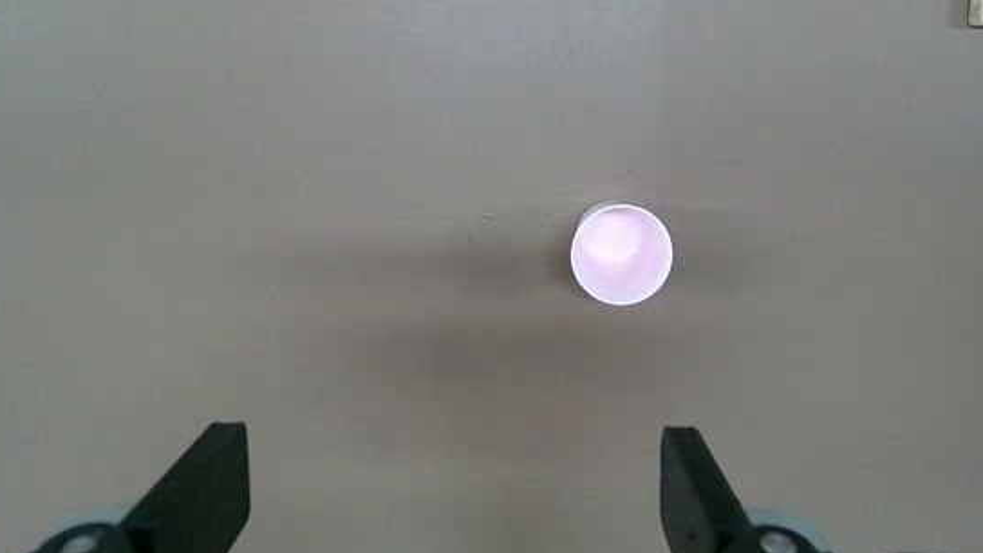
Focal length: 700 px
### What is the forward (approach-axis) distance from the jaw tips to the pink cup, in cm?
42.9cm

### I'm aiming for the pink cup: left or right from here?
right

